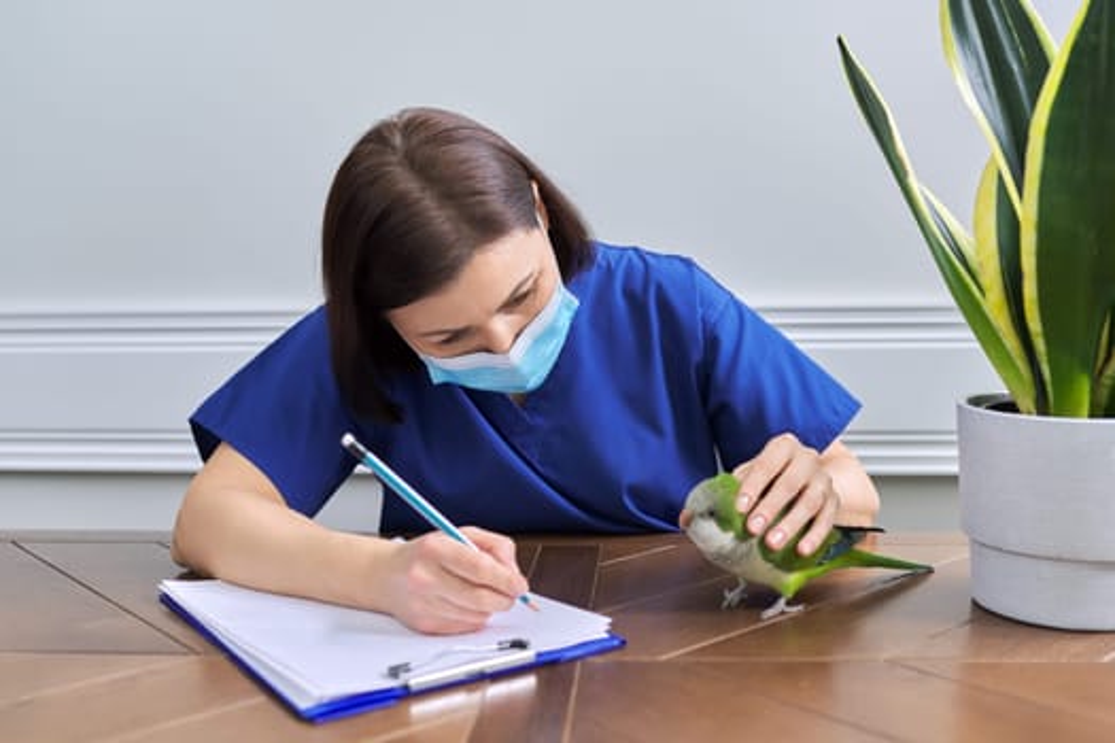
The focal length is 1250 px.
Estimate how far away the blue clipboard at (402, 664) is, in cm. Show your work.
Endpoints: (182, 620), (625, 640)
Real size ≈ 25.5 cm
Size in pixels = √((625 - 182)² + (640 - 620)²) = 443 px
Distance = focal length × real size / size in pixels = 1250 × 25.5 / 443 = 72.0 cm
